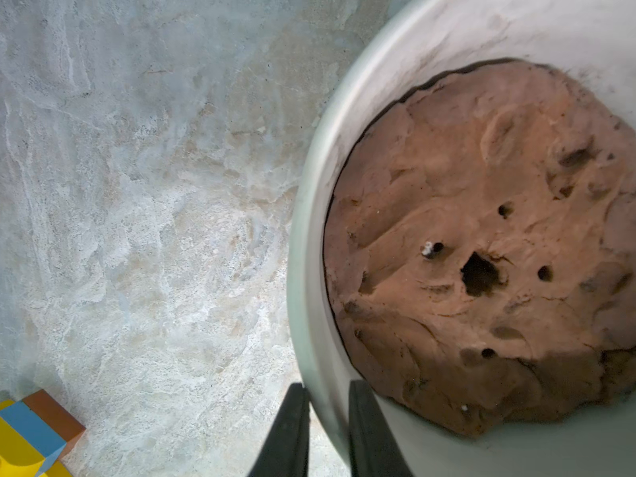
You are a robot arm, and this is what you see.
Operator: Need depth of the surface at (178, 285) from the camera. Answer in a sentence.
Robot: The camera is 11.0 in from the surface at (178, 285).
Operator: Are the camera and the surface at (563, 385) more than 2 in apart?
Robot: Yes.
Operator: How much distance separates the camera from the surface at (270, 343)? Tell me briefly.
Robot: Maybe 10.6 in.
Operator: What depth would a depth sensor at the camera report for the surface at (156, 351)? Answer in a sentence.
Robot: It's about 11.2 in away.
Operator: What's the spatial distance between the surface at (131, 16) and the surface at (178, 285)? Tell me briefly.
Robot: Roughly 10.3 in.
Operator: the surface at (301, 325) vs the surface at (131, 16), which is further away
Answer in a sentence.
Robot: The farther one is the surface at (131, 16).
Operator: Calculate the distance from the surface at (563, 385) to the surface at (156, 351). Answer in a sentence.
Robot: They're about 13.2 in apart.
